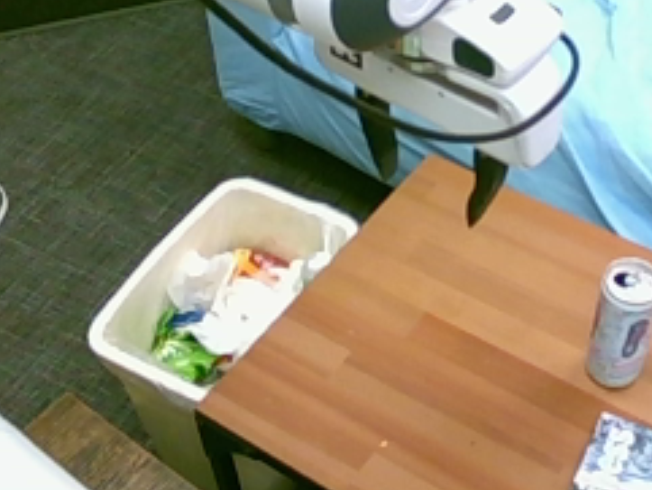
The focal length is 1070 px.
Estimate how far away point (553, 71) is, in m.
0.704
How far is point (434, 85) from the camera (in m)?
0.744
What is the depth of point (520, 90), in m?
0.685
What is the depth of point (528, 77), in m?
0.691
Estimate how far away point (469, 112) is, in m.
0.737
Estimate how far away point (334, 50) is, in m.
0.794
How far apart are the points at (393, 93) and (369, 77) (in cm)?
2.3
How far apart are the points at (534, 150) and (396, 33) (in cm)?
16.5
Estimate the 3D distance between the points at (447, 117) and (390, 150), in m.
0.106
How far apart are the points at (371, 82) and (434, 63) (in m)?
0.081
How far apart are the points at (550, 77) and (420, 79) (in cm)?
9.7
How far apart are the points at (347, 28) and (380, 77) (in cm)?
20.0
